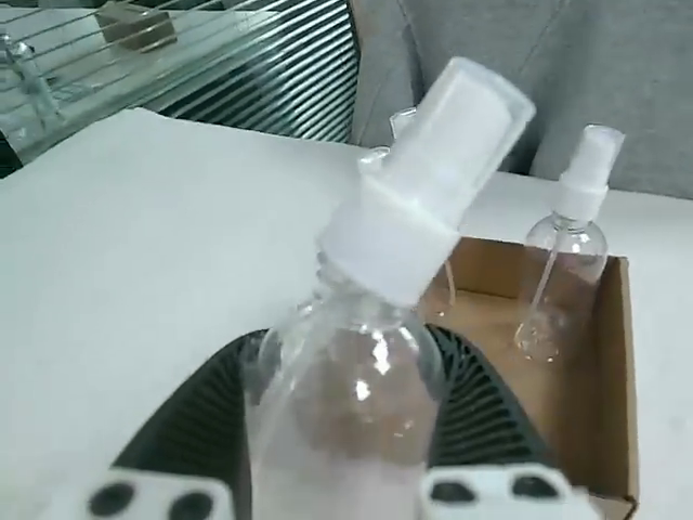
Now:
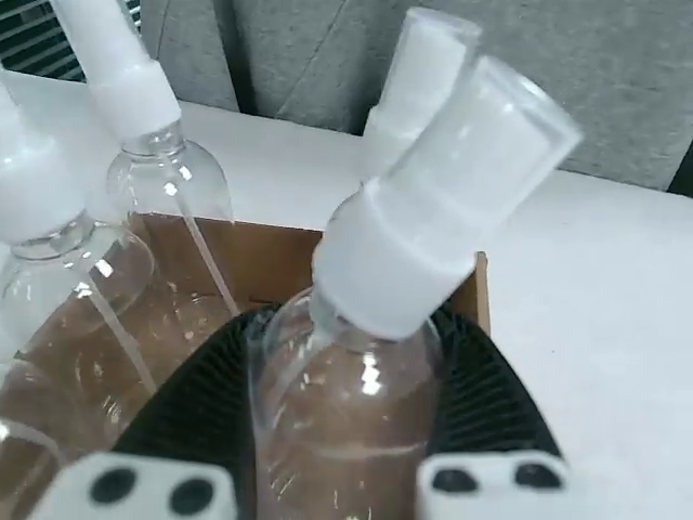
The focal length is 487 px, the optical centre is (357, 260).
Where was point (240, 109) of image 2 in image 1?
hidden
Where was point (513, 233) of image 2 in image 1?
[664, 236]
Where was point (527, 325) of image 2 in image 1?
[672, 310]
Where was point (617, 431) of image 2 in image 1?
out of view
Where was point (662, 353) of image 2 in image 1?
out of view
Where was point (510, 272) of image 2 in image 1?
[659, 268]
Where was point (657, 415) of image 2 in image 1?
out of view
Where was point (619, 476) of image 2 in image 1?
out of view
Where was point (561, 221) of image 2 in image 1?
out of view
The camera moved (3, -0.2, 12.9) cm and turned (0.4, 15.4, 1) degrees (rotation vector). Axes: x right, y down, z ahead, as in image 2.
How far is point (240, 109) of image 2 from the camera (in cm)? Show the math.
In image 1: hidden, so can't triangulate
Depth ≈ 49.0 cm
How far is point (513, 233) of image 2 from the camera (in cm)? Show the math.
In image 1: (664, 236)
Lens distortion: small
Corrected for the turn = (664, 236) rotated by (-0.4, -15.4, -1) degrees = (504, 238)
Disparity in x = 504 - 513 = -9 px, too small to triangulate
Depth ≈ 37.4 cm
